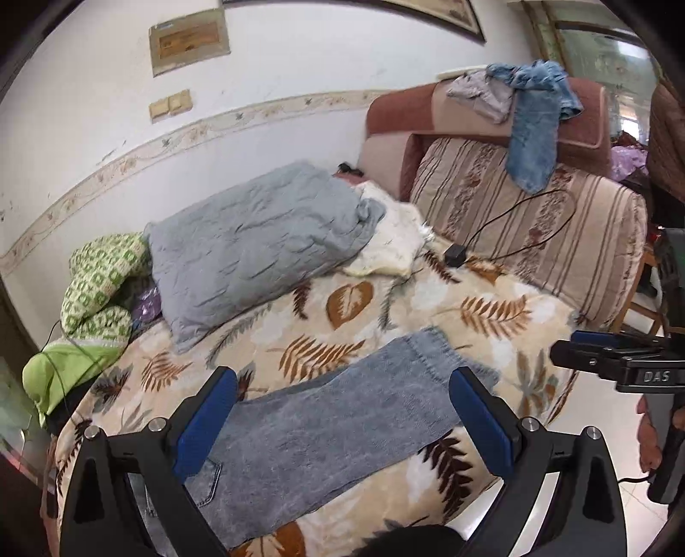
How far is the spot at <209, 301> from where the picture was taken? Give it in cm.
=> 56.8 centimeters.
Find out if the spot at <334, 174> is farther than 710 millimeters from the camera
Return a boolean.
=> True
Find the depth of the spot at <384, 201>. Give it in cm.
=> 74.1 centimeters.
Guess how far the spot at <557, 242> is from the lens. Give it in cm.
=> 44.8 centimeters.
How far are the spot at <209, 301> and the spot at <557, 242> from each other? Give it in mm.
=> 832 millimeters.
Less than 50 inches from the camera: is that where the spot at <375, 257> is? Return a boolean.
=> True
